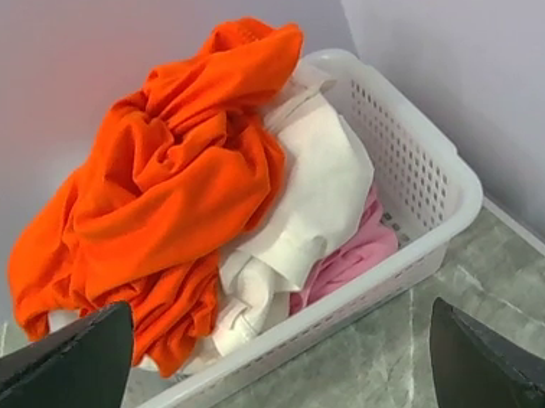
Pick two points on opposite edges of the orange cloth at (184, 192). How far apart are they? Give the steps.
Real size ≈ 12.6 cm
Opposite edges: (92, 148), (256, 227)
Size in pixels = √((256 - 92)² + (227 - 148)²) = 182 px
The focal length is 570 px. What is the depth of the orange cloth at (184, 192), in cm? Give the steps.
Depth = focal length × real size / size in pixels = 570 × 12.6 / 182 = 39.5 cm
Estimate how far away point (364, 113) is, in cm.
54.4
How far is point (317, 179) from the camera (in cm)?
41.0
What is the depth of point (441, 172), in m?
0.445
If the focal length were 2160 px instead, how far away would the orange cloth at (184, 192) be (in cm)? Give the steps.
Depth = focal length × real size / size in pixels = 2160 × 12.6 / 182 = 149.5 cm
